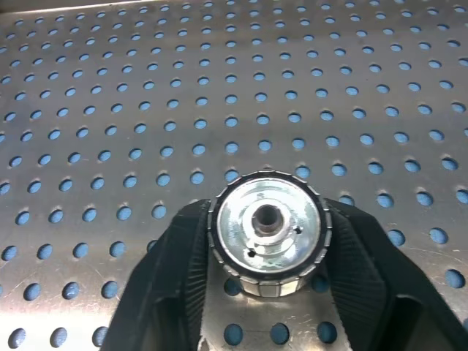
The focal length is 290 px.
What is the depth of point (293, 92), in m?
0.17
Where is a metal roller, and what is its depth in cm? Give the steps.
Position in the image: (268, 227)
Edges: (226, 187), (312, 273)
Span in pixels = sqrt((312 - 226)**2 + (273 - 187)**2) = 122 px
Actual span ~ 3.9 cm
Depth = focal length * actual span / span in pixels = 290 * 3.9 / 122 = 9.3 cm
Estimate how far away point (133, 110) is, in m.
0.17
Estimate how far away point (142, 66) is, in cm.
18.8
